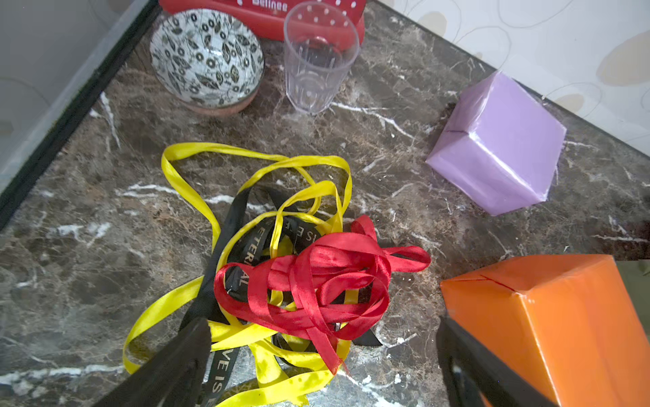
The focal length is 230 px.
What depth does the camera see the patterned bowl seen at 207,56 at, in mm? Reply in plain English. Measured from the camera, the patterned bowl seen at 207,56 is 286 millimeters away.
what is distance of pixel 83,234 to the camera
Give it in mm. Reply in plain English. The image puts pixel 83,234 at a depth of 234 millimeters.
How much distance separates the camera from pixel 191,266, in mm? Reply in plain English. Looking through the camera, pixel 191,266 is about 250 millimeters away.
